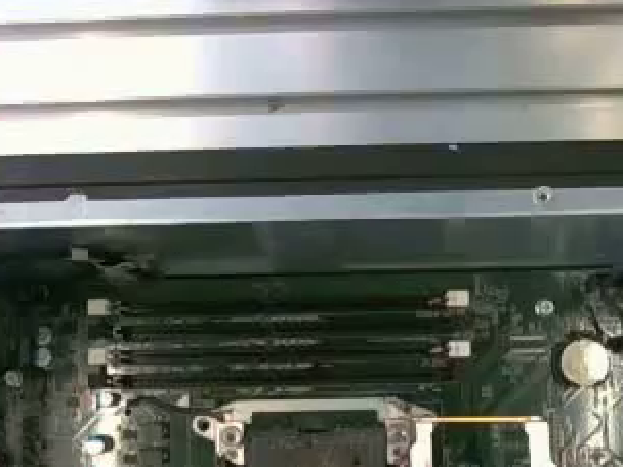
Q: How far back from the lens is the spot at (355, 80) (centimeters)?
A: It's about 39.0 centimeters away.
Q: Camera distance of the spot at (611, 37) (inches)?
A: That's 15.4 inches.
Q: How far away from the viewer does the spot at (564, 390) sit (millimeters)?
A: It's about 339 millimeters away.
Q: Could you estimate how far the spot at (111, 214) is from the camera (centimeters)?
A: Maybe 20.3 centimeters.
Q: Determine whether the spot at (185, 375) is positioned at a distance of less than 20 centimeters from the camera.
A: no
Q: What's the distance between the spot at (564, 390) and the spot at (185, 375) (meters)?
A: Roughly 0.160 meters.
